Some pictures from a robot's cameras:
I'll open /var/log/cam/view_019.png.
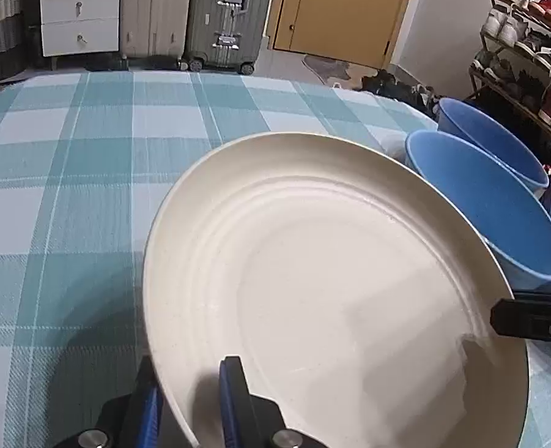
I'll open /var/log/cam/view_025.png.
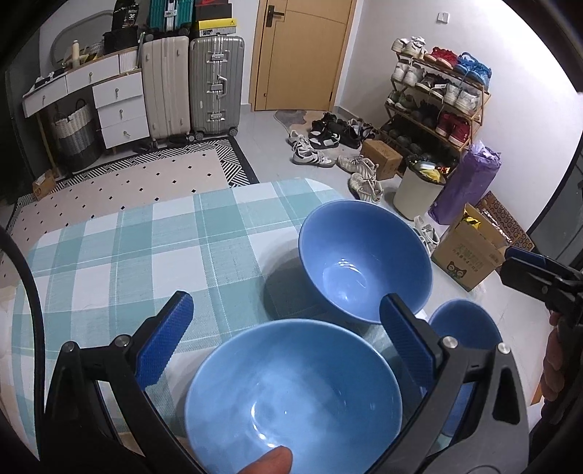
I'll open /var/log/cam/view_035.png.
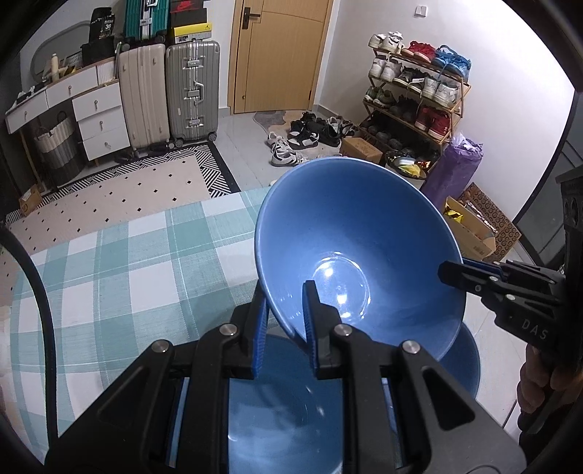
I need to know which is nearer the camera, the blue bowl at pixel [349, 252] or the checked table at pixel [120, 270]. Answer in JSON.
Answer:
{"estimate": "blue bowl"}
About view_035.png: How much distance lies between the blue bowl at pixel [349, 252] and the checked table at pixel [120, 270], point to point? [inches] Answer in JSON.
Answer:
{"estimate_in": 16.8}
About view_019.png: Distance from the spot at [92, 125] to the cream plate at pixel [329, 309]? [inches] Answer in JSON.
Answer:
{"estimate_in": 13.3}
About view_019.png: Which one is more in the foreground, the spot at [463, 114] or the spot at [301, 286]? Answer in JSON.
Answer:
{"estimate": "spot at [301, 286]"}
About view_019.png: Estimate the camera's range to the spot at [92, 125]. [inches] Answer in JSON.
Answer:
{"estimate_in": 14.8}
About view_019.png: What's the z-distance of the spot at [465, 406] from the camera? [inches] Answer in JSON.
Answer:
{"estimate_in": 6.5}
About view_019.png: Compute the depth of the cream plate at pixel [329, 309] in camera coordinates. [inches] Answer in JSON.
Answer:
{"estimate_in": 7.0}
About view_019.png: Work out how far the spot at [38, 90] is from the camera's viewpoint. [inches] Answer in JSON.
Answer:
{"estimate_in": 16.5}
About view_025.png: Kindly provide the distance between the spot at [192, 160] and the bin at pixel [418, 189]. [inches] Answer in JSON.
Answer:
{"estimate_in": 64.9}
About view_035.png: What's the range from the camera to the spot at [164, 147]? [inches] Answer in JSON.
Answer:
{"estimate_in": 67.6}
